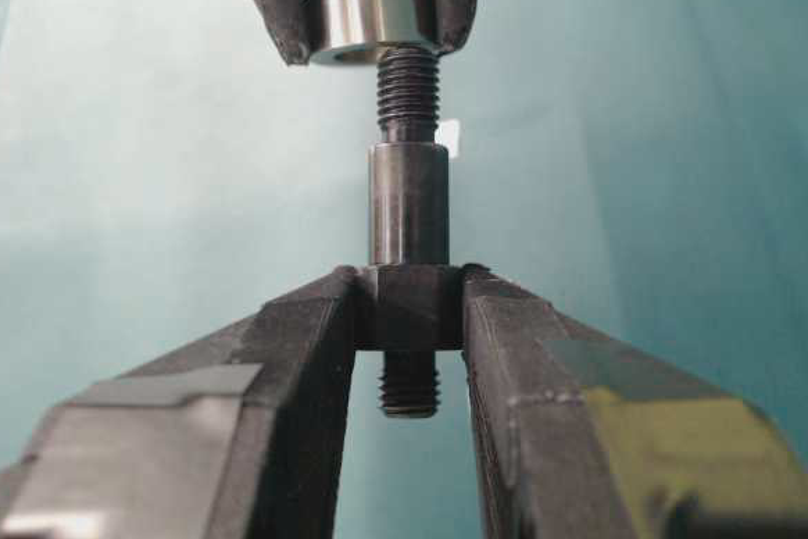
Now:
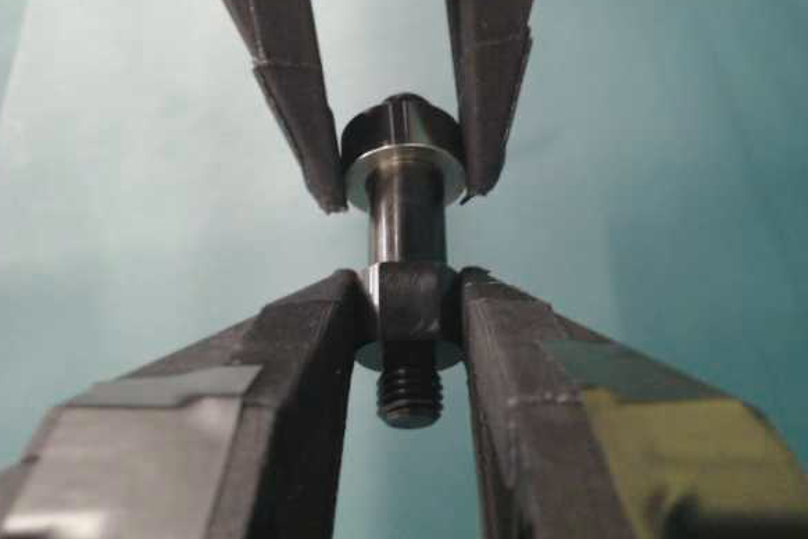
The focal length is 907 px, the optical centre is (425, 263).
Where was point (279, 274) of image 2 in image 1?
[274, 251]
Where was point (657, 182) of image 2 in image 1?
[653, 159]
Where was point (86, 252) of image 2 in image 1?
[80, 228]
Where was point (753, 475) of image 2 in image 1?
on the gripper
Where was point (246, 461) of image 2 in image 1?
on the gripper
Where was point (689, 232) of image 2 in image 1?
[684, 210]
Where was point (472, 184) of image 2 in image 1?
moved
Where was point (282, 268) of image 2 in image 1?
[276, 245]
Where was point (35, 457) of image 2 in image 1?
on the gripper
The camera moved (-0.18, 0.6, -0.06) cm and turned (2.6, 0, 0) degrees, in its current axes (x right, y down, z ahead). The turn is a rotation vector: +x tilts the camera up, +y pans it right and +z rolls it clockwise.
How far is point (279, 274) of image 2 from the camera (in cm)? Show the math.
Match in image 1: (274, 251)
Lens distortion: small
Without the rotation = (274, 251) rotated by (-2.6, 0, 0) degrees = (274, 292)
Shift in y = 292 − 274 = 18 px
Pixels from centre = 292 − 263 = 29 px
Depth = (focal length × move down − pixels from centre × move ahead) / shift = (907 × 0.6 − 29 × (-0.06)) / 18 = (544.2 − (-1.74)) / 18 = 545.94 / 18 = 30.3 cm
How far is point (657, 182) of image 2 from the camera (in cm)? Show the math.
Match in image 1: (653, 159)
Lens distortion: small
Without the rotation = (653, 159) rotated by (-2.6, 0, 0) degrees = (652, 201)
Shift in y = 201 − 182 = 19 px
Pixels from centre = 201 − 263 = -62 px
Depth = (focal length × move down − pixels from centre × move ahead) / shift = (907 × 0.6 − (-62) × (-0.06)) / 19 = (544.2 − 3.72) / 19 = 540.48 / 19 = 28.4 cm
